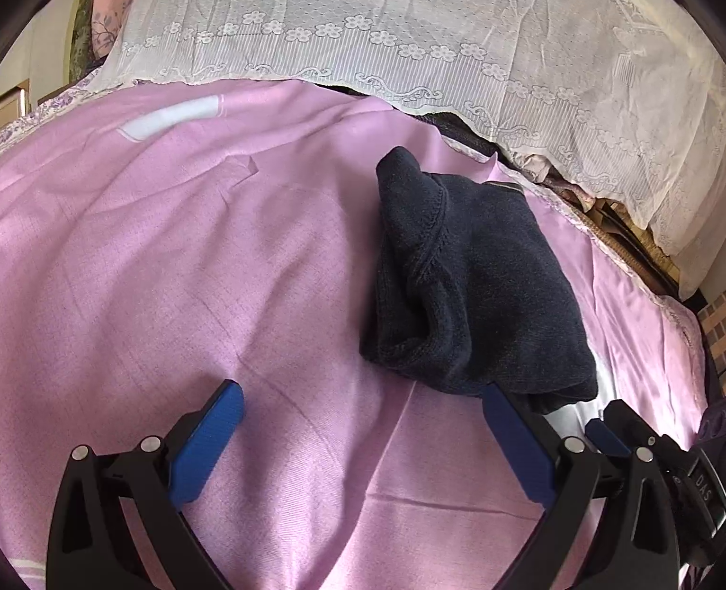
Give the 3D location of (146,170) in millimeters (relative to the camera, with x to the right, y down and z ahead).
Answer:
(-181, -106, 178)

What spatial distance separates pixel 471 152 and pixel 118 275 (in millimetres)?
554

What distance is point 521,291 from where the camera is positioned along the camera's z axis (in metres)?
0.158

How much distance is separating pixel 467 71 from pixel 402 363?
0.603 m

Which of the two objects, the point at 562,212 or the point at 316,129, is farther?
the point at 562,212

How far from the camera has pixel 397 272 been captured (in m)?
0.170

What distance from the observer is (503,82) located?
42.9 cm

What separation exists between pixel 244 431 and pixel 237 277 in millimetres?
80

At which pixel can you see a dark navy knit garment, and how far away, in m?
(470, 286), 0.165 m

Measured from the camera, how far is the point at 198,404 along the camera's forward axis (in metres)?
0.096

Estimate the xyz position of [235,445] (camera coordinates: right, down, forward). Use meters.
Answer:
(-0.049, 0.057, 0.093)

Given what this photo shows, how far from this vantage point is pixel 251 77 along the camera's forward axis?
1.381 ft

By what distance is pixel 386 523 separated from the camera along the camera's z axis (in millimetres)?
98

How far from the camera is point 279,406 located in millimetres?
107

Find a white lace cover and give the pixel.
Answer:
(413,54)

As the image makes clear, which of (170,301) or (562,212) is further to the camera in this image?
(562,212)

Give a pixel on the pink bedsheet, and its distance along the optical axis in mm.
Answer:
[200, 276], 137 mm

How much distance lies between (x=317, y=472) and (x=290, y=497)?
0.015 metres

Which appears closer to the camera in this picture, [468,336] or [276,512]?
[276,512]

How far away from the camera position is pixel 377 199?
24.6 centimetres
